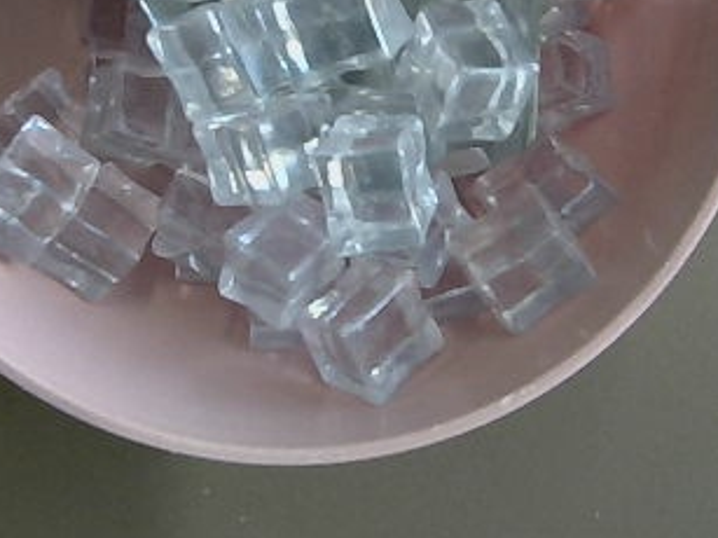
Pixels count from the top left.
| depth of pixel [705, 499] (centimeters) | 34 |
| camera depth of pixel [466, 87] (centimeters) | 22 |
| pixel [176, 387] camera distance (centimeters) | 25 |
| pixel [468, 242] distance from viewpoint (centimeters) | 25 |
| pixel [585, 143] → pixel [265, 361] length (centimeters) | 10 |
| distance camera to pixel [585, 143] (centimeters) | 27 |
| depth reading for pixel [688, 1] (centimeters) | 25 |
